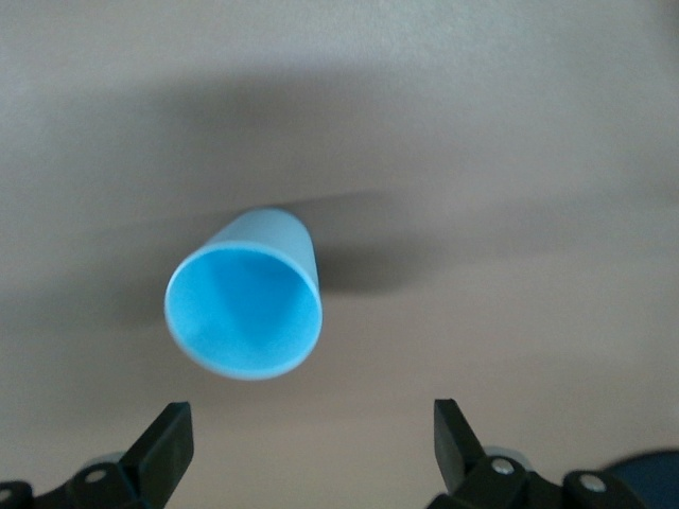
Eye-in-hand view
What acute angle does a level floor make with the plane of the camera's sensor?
25 deg
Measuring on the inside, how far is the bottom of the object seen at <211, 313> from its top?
8.3 centimeters
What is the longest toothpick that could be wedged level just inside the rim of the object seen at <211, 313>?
7.0 centimeters
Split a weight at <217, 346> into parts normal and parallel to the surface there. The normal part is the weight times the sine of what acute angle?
9 deg
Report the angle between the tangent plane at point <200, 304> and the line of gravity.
6 deg
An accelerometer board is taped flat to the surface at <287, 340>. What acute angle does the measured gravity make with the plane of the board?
2 deg
